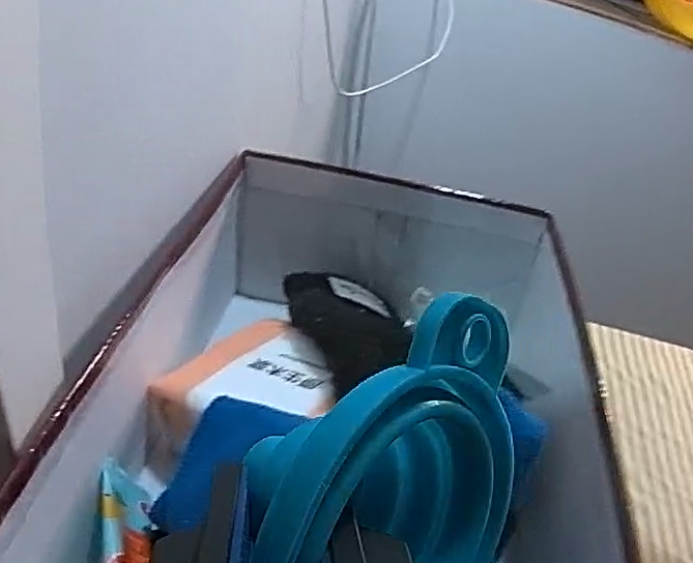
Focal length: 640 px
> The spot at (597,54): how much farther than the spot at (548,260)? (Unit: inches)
13.6 in
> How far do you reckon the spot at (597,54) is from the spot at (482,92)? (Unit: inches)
5.9 in
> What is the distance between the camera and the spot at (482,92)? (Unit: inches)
28.9 in
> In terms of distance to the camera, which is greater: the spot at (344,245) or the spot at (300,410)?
The spot at (344,245)
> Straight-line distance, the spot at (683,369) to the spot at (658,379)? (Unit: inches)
1.3 in
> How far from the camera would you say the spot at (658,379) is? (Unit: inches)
16.3 in
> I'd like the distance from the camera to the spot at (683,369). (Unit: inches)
16.8 in
